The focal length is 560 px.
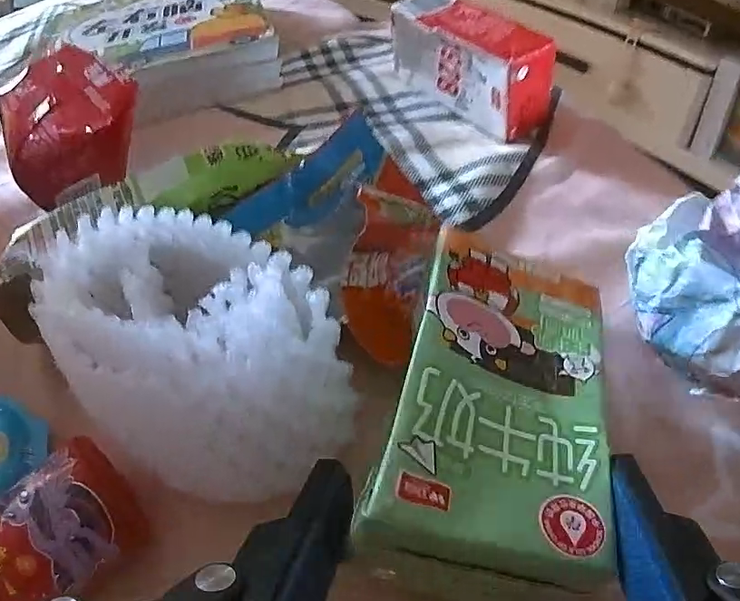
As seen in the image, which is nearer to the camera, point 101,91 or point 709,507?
point 709,507

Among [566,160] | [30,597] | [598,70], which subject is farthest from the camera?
[598,70]

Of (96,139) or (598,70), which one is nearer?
(96,139)

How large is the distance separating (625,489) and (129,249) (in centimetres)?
12.2

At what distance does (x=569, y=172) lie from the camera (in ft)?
0.77

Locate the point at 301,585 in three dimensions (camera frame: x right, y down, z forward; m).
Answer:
(-0.013, 0.046, 0.083)

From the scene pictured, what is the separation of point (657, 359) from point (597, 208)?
0.08 meters

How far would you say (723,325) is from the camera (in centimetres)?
12.7

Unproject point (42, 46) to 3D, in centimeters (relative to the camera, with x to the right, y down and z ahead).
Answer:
(-22.9, -16.9, 30.3)

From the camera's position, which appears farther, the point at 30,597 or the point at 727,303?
the point at 727,303

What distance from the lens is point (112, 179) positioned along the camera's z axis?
0.21m

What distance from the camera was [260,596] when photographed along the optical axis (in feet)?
0.25

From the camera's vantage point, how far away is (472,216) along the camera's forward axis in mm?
214

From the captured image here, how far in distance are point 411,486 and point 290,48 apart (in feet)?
1.01

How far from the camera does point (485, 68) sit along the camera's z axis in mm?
234

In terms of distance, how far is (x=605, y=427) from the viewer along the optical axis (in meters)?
0.11

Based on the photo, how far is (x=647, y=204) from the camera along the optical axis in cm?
21.6

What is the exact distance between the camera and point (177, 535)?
13.5cm

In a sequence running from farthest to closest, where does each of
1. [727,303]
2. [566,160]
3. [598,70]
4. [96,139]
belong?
[598,70]
[566,160]
[96,139]
[727,303]

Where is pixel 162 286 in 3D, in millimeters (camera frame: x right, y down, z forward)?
(-49, -4, 125)

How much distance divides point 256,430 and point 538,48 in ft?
0.65

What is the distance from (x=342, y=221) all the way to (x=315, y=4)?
298 millimetres

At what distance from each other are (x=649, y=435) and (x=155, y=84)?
0.917 ft
